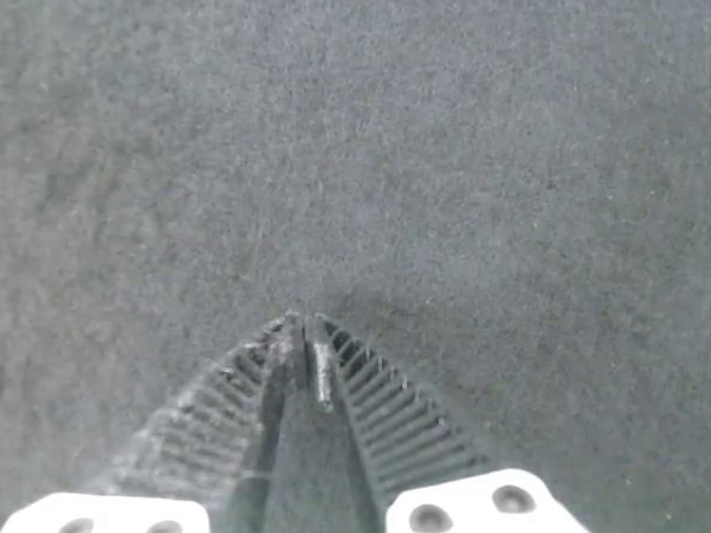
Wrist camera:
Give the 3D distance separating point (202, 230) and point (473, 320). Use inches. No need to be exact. 3 inches
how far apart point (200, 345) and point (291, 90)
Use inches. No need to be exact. 3 inches
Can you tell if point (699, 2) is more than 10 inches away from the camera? Nope
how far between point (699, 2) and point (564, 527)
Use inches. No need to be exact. 5 inches
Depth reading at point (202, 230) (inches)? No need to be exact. 5 inches
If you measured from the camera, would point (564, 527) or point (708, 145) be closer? Point (564, 527)
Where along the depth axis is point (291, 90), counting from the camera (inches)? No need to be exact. 5 inches
